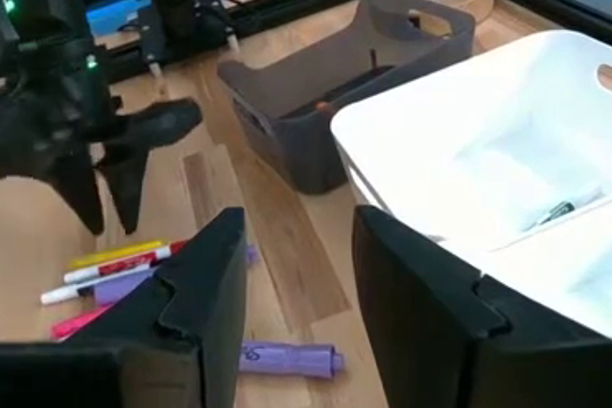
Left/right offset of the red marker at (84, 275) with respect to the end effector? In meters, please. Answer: 0.143 m left
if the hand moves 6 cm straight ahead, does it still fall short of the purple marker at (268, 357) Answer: yes
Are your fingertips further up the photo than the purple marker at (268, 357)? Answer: yes
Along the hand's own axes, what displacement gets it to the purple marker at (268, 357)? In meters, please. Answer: 0.003 m left, 0.176 m down, 0.153 m forward
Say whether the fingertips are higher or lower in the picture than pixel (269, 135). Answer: lower
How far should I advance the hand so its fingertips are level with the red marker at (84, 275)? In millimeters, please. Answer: ~256 mm
